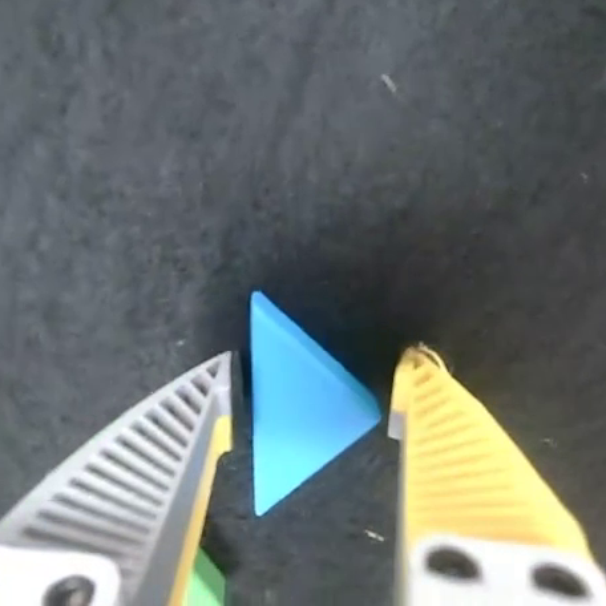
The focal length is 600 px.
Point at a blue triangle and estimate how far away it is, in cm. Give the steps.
Pixel: (314, 409)
Opposite edges: (253, 404), (375, 401)
Size in the image = √((375 − 253)² + (404 − 401)²) = 122 px
Real size ≈ 2.2 cm
Depth = focal length × real size / size in the image = 600 × 2.2 / 122 = 10.8 cm
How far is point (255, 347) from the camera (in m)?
0.107
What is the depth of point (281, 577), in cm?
13.8
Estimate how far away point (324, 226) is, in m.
0.102
